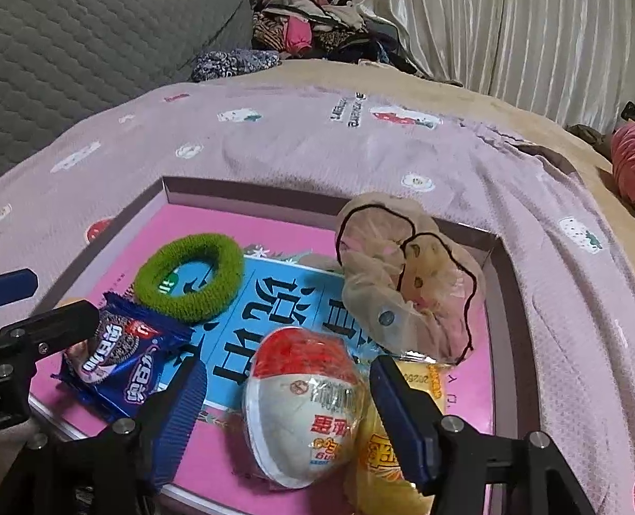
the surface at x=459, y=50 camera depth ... 1784 millimeters
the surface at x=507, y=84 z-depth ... 1825 millimeters
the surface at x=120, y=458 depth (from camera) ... 53 millimeters
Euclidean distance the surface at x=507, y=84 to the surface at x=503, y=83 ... 39 millimeters
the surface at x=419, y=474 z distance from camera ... 62 millimeters
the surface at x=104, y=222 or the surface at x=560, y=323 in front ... The surface at x=560, y=323
